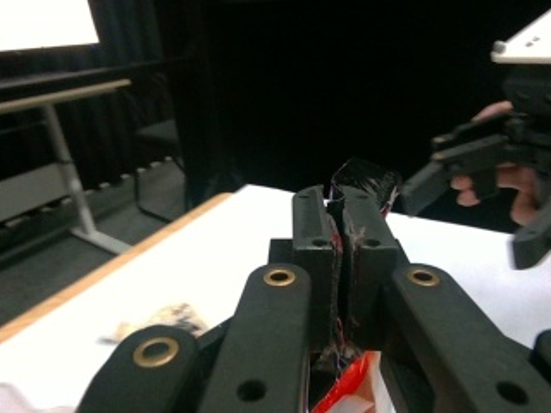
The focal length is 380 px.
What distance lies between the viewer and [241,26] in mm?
1360

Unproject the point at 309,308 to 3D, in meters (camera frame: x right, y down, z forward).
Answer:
(0.006, 0.017, 0.064)

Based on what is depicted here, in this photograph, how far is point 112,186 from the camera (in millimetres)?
2415

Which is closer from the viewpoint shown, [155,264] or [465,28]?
[155,264]

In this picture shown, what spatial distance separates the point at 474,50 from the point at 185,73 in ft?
3.336

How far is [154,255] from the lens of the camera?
538 mm

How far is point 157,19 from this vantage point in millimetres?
1374

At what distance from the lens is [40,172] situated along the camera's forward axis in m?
1.637

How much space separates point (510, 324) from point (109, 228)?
6.253 feet

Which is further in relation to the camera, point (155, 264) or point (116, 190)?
point (116, 190)

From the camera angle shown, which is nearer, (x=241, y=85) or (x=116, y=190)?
(x=241, y=85)

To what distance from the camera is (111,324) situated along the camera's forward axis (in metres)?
0.420

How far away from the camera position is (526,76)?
0.785ft

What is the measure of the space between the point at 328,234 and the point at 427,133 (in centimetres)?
117.0

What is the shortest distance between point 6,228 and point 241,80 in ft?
4.930

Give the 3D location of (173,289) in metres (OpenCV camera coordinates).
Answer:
(-0.125, 0.102, 0.464)

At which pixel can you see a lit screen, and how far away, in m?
(14, 21), 1.383 m

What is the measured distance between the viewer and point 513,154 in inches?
10.06
